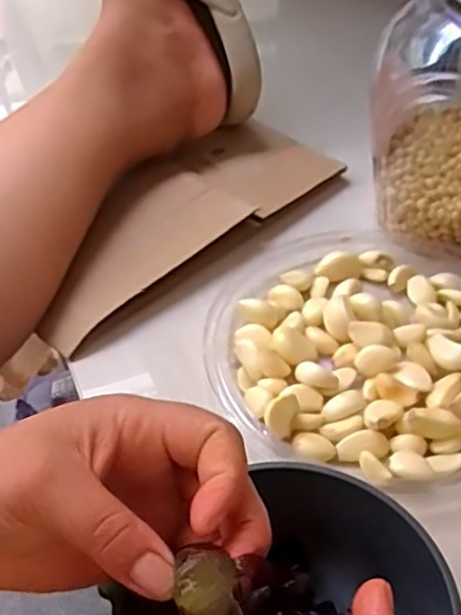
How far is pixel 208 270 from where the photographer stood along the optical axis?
1.760ft

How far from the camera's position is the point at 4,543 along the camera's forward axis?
22.9 cm

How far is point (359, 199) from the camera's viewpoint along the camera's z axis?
0.615m

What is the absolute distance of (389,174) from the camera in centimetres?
56.1

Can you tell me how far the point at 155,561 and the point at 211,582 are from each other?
22 mm

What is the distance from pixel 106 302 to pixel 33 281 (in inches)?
2.18

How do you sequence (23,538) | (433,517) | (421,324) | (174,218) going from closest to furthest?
(23,538) < (433,517) < (421,324) < (174,218)

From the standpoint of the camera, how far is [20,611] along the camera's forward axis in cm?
82.0

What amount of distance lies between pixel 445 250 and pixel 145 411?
0.358m

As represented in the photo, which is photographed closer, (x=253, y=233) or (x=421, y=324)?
(x=421, y=324)

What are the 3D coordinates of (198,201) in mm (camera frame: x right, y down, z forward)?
(-25, -77, 572)

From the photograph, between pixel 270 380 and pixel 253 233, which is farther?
pixel 253 233

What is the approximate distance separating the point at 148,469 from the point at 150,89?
0.398 meters

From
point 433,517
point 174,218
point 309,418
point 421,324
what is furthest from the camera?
point 174,218

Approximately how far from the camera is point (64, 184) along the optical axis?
53.0cm

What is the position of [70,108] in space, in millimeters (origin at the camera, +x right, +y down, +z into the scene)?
(-117, -137, 548)

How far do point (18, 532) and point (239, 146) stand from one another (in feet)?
1.566

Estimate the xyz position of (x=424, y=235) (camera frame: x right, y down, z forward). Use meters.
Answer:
(0.148, -0.048, 0.539)

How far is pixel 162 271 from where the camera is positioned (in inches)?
19.82

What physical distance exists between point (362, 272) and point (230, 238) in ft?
0.342

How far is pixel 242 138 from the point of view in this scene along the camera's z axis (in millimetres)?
651

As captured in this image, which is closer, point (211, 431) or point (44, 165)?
point (211, 431)

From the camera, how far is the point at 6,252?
18.95 inches
